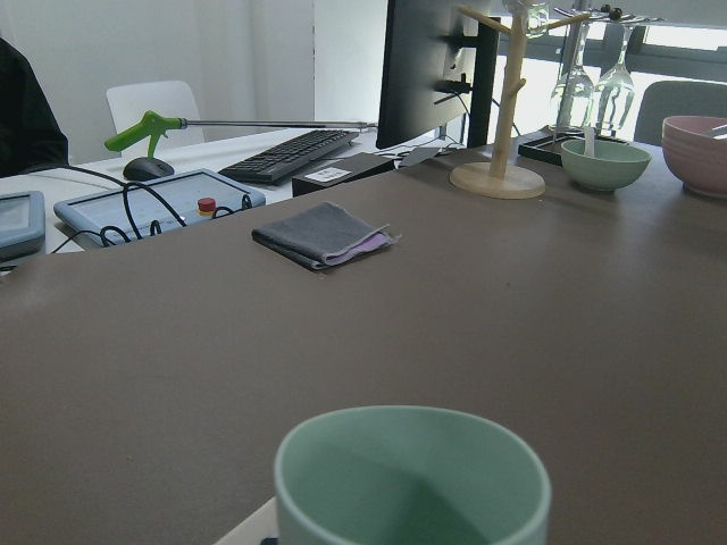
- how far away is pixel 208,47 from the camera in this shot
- Somewhere near 2621 millimetres.
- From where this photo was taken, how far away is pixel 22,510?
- Maybe 293 millimetres.
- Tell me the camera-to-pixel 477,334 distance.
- Looks like 468 millimetres.
